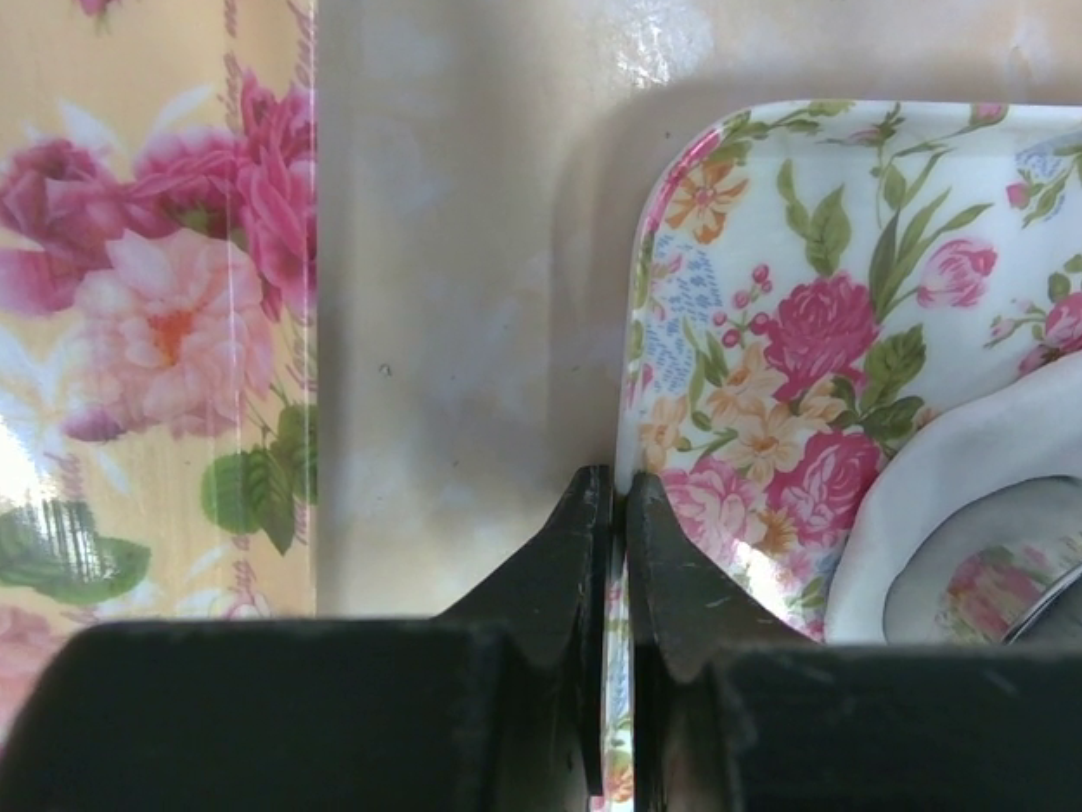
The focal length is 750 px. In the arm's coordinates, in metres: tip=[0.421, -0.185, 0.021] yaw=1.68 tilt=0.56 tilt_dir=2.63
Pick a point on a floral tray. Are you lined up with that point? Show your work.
Floral tray: pixel (96, 127)
Spot straight below the gripper: (613, 491)
Offset right in the picture: about -0.072 m
Offset up in the picture: about 0.071 m
Picture right, in the arm's axes = (cos(yaw), sin(yaw)) = (cos(1.68), sin(1.68)) = (-0.109, 0.994)
Picture up, in the arm's axes = (-sin(yaw), cos(yaw)) = (-0.994, -0.109)
Move = offset right * picture right + offset up * picture up = -0.072 * (-0.109, 0.994) + 0.071 * (-0.994, -0.109) = (-0.063, -0.079) m
Target = tip + move = (0.421, -0.185) + (-0.063, -0.079) = (0.358, -0.264) m
Length of the move = sqrt((-0.063)^2 + (-0.079)^2) = 0.101 m
Lined up (within 0.02 m)? 0.101 >= 0.02, so no
